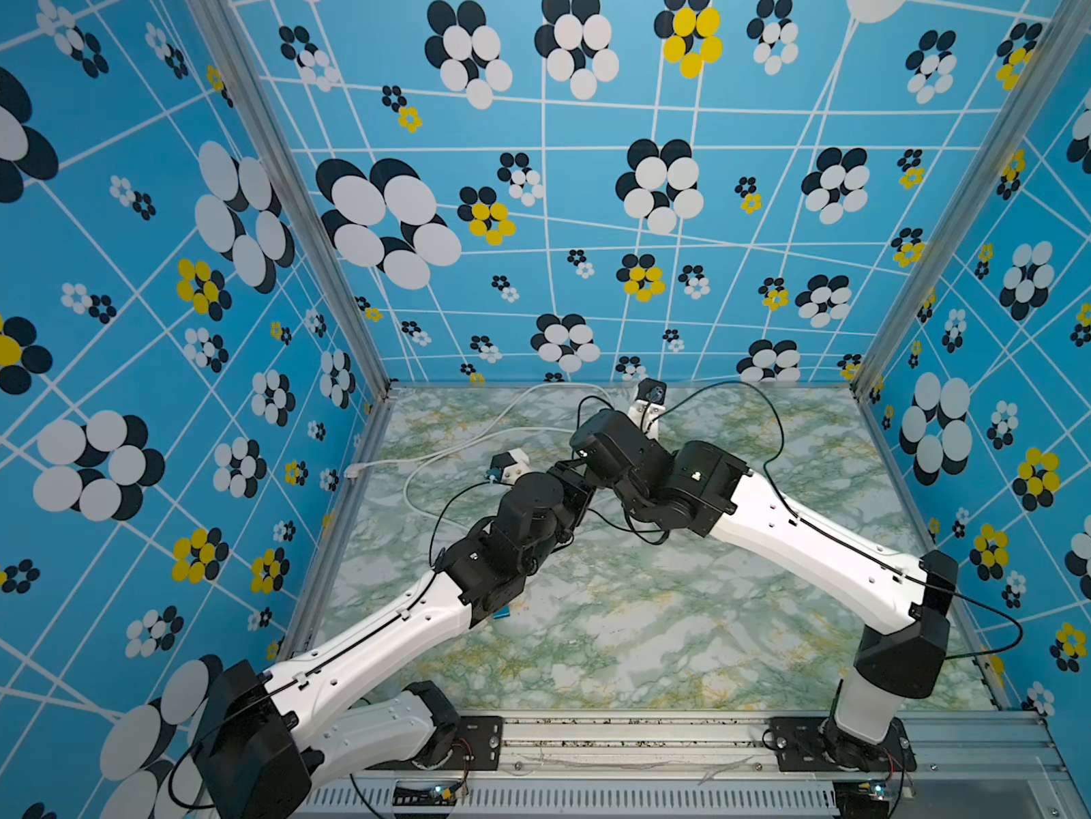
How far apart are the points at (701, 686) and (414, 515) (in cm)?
61.1
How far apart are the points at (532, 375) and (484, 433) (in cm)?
20.8
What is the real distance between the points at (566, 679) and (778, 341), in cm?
85.9
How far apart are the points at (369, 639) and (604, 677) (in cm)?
46.7
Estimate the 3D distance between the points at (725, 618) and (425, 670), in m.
0.514
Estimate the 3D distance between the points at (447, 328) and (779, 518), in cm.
90.6
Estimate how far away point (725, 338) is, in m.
1.178
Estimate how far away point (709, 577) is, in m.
0.923
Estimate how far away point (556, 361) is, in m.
1.223
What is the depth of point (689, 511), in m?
0.468
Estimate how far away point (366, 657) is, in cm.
45.6
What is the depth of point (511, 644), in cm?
84.7
